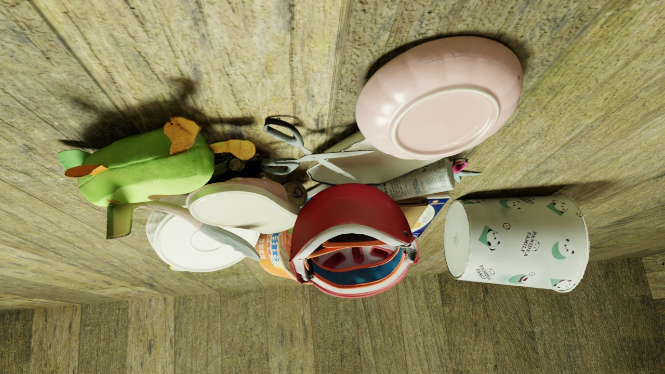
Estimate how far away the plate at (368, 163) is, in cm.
71.0
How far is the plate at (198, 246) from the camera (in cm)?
85.5
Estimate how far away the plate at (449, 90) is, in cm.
54.3
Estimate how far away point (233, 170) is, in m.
0.717
